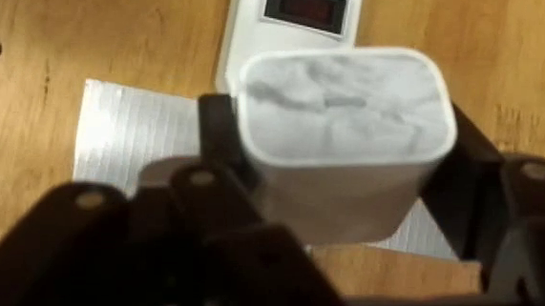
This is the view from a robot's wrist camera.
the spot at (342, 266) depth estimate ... 30.6 centimetres
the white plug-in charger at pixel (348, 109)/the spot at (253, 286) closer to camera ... the spot at (253, 286)
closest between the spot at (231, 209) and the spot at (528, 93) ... the spot at (231, 209)
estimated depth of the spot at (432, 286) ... 31.7 centimetres
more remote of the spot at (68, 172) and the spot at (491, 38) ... the spot at (491, 38)
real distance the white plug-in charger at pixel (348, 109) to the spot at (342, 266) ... 17.4 centimetres
